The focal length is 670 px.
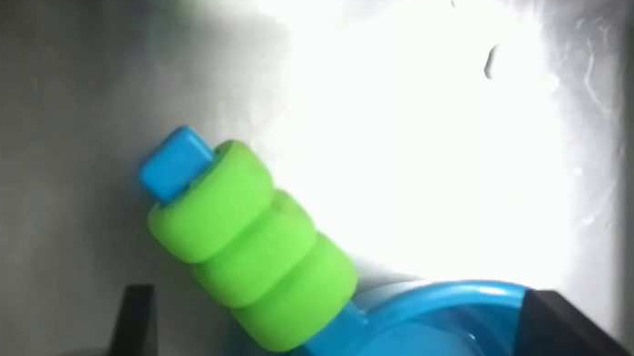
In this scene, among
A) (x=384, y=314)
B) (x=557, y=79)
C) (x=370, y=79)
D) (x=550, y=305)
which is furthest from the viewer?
(x=557, y=79)

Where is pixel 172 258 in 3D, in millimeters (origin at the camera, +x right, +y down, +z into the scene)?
(-47, 26, 211)

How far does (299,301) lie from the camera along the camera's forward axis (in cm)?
17.3

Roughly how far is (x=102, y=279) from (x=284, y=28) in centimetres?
10.0

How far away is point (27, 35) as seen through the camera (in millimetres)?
194

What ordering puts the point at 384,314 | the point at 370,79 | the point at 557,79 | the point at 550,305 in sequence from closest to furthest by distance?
the point at 550,305
the point at 384,314
the point at 370,79
the point at 557,79

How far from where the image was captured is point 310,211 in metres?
0.224

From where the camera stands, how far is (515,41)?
243 millimetres

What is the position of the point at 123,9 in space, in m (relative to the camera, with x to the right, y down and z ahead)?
(-0.059, -0.052, 0.202)

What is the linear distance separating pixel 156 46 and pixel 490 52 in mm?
113

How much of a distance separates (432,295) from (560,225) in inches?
3.12

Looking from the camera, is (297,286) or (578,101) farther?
(578,101)

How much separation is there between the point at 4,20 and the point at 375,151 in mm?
124

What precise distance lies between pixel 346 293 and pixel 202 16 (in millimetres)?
97

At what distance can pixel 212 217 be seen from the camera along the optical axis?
0.164 m

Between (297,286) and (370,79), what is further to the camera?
(370,79)

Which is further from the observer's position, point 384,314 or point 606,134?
point 606,134

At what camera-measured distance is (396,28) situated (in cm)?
23.0

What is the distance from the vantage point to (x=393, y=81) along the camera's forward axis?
231 mm

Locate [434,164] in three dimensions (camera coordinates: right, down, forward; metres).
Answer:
(0.039, -0.004, 0.237)

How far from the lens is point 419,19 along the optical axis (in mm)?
232

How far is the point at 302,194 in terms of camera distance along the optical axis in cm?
22.3

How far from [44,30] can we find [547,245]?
18.6 cm
